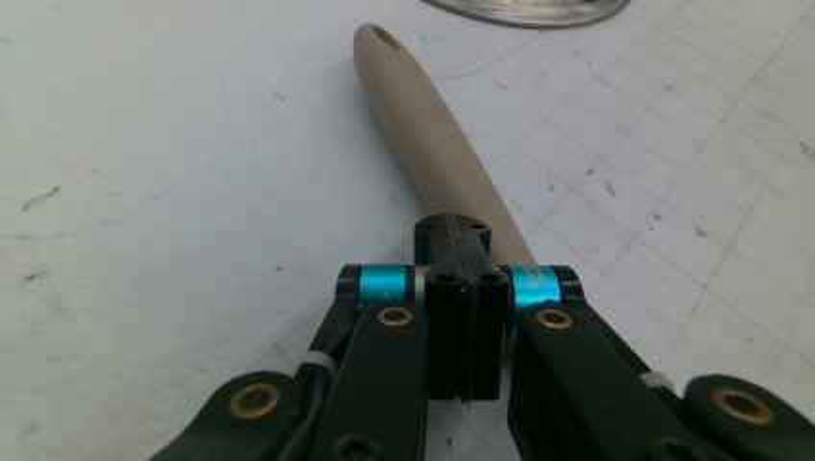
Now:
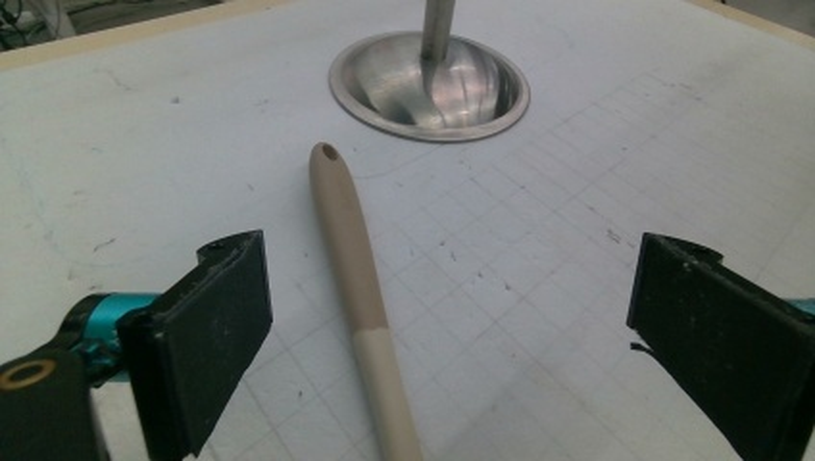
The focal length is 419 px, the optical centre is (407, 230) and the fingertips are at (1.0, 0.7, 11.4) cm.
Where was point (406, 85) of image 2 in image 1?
out of view
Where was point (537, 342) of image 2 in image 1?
[774, 316]
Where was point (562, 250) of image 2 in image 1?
[752, 175]
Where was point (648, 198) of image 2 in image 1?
out of view
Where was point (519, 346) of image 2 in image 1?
[753, 324]
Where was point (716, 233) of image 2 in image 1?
out of view
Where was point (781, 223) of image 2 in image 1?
out of view
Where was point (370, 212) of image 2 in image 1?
[472, 127]
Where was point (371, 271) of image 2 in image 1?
[504, 214]
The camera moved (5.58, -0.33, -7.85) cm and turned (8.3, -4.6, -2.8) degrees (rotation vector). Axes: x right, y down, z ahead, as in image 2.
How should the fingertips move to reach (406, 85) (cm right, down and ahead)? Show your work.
Same point in image 1: out of view, so can't triangulate
Estimated depth: about 29.9 cm
Right of the camera = (x - centre x) * depth / focal length = (406 - 407) * 29.9 / 419 = -0.1 cm
Down from the camera = (y - centre y) * depth / focal length = (85 - 230) * 29.9 / 419 = -10.3 cm
From the fingertips = (right, down, depth) - fingertips = (-0.1, -10.3, 29.9) - (1.0, 0.7, 11.4) = (-1.1, -11.0, 18.5) cm
Would closing now pinch that exact spot? no
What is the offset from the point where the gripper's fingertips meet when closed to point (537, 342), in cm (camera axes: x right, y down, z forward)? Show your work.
Same point in image 1: (774, 316)
Lens distortion: small
Without the rotation = (774, 316) rotated by (-8.3, 4.6, 2.8) degrees = (851, 413)
Parallax in x = 851 - 537 = 314 px
Pixels from centre = 851 - 407 = 444 px
Depth = (focal length * move right - pixels from centre * move ahead) / parallax = (419 * 5.58 - 444 * (-7.85)) / 314 = (2338.02 - (-3485.4)) / 314 = 5823.42 / 314 = 18.5 cm
Right of the camera = (x - centre x) * depth / focal length = (537 - 407) * 18.5 / 419 = 5.7 cm
Down from the camera = (y - centre y) * depth / focal length = (342 - 230) * 18.5 / 419 = 4.9 cm
From the fingertips = (right, down, depth) - fingertips = (5.7, 4.9, 18.5) - (1.0, 0.7, 11.4) = (4.7, 4.2, 7.1) cm
Would closing now pinch that exact spot? no
